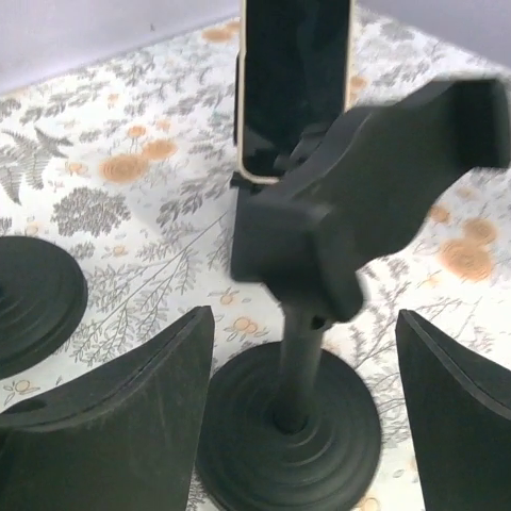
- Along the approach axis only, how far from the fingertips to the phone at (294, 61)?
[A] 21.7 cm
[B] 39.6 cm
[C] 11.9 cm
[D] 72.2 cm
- [A] 21.7 cm
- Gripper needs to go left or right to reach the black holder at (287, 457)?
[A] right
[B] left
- [B] left
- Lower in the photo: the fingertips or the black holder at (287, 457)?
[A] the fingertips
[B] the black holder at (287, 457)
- [B] the black holder at (287, 457)
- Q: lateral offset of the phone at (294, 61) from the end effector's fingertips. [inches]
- left 0.4 in
